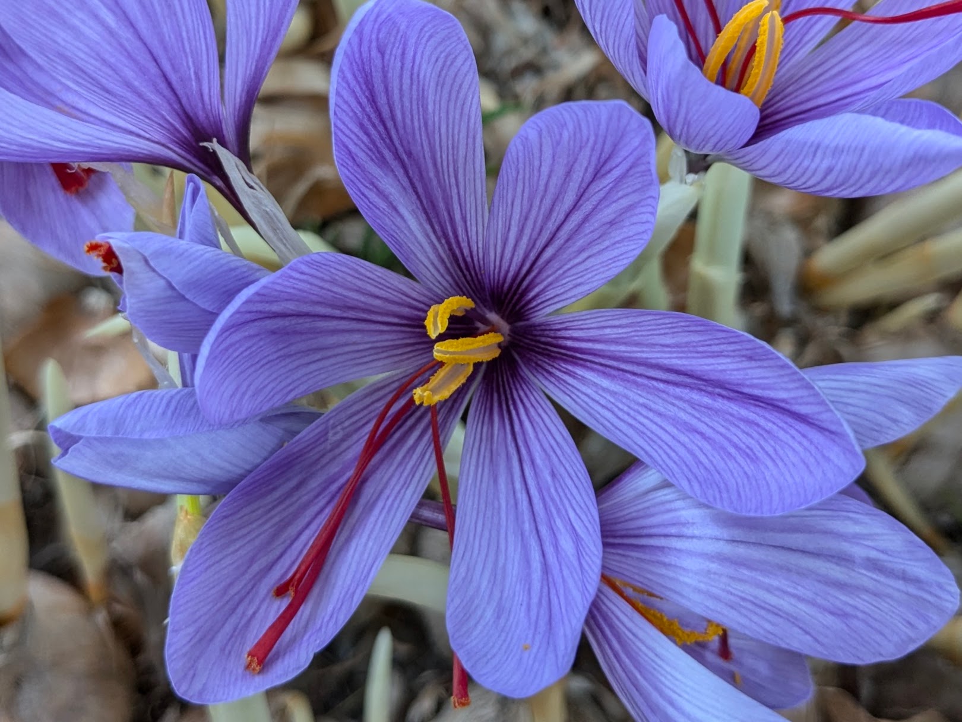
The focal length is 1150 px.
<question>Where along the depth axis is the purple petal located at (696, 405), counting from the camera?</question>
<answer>Approx. 9.7 cm.</answer>
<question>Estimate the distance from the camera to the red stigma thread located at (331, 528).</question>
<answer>Approx. 10.3 cm.</answer>
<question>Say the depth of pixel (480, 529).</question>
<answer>Approx. 10.4 cm.</answer>
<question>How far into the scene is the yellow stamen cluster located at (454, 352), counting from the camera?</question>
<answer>Approx. 10.4 cm.</answer>
